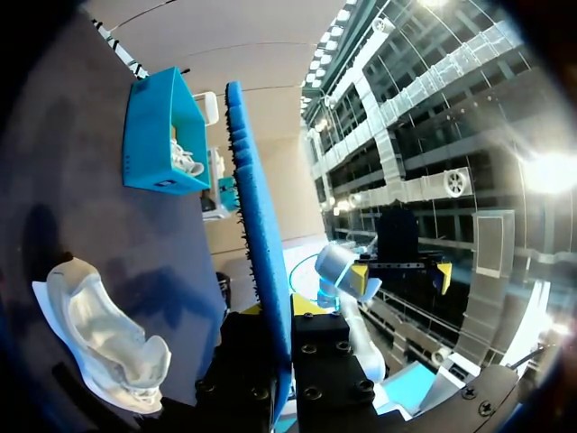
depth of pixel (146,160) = 32 cm
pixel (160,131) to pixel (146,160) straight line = 7 cm
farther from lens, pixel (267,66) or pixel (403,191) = pixel (403,191)
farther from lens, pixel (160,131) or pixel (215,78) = pixel (215,78)
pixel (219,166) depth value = 208 cm
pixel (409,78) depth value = 312 cm
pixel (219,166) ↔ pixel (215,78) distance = 110 cm
